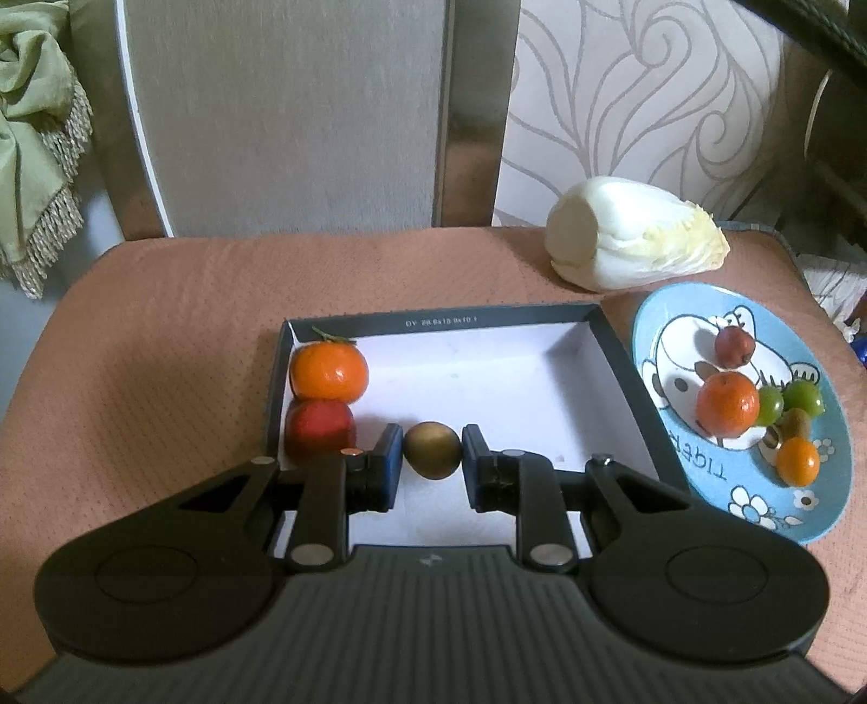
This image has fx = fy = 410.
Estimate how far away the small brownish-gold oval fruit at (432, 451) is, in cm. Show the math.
True size: about 2.1 cm
Opposite edges: (432, 422), (432, 480)
Size in the image = 480 - 422 = 58 px
Depth = focal length * true size / size in the image = 410 * 2.1 / 58 = 14.8 cm
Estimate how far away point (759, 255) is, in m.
0.367
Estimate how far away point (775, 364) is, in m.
0.230
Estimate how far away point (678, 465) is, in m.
0.148
